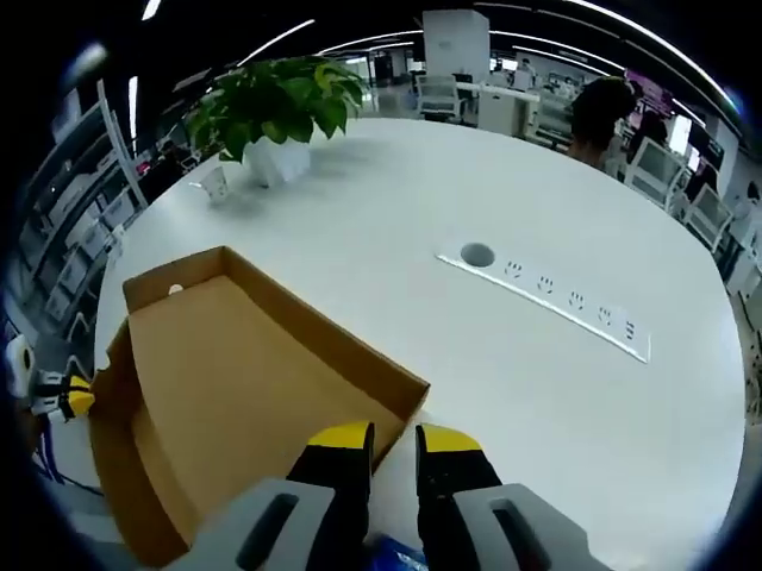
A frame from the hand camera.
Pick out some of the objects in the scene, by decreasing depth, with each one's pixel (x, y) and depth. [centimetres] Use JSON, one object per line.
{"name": "white office chair", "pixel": [438, 95], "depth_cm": 211.7}
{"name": "white paper cup", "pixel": [214, 183], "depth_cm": 45.2}
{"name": "white power strip", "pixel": [606, 320], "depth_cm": 21.1}

